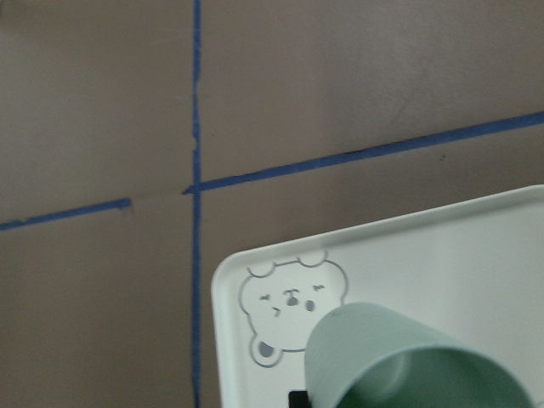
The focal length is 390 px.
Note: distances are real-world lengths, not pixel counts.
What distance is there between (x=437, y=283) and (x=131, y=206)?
1.076 ft

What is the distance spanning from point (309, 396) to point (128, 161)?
366 millimetres

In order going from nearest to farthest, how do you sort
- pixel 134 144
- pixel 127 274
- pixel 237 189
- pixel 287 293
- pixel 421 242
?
pixel 421 242 < pixel 287 293 < pixel 237 189 < pixel 127 274 < pixel 134 144

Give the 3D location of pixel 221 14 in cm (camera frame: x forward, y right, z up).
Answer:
(46.1, -6.1, 22.2)

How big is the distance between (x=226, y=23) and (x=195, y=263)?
0.906 feet

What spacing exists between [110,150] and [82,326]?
20.6cm

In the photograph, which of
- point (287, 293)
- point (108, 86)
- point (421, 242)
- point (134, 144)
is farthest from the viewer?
point (108, 86)

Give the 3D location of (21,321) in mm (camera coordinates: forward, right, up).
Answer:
(474, -304, -144)

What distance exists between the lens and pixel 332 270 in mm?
346

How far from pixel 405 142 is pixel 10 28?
25.19 inches

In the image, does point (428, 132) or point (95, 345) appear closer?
point (428, 132)

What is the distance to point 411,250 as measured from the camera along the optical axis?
32.6 cm

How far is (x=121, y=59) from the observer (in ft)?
1.66

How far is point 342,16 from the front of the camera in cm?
40.0

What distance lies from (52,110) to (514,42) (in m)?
0.55

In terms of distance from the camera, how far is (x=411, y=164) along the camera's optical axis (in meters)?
0.34

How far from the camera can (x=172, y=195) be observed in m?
0.43

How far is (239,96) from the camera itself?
42.6 centimetres

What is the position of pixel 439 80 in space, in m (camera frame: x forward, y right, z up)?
(0.349, 0.148, 0.109)

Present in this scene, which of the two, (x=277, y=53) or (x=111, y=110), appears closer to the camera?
(x=277, y=53)

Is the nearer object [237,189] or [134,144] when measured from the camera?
[237,189]

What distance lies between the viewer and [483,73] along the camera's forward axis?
33.7cm

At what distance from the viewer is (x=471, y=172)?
323 mm
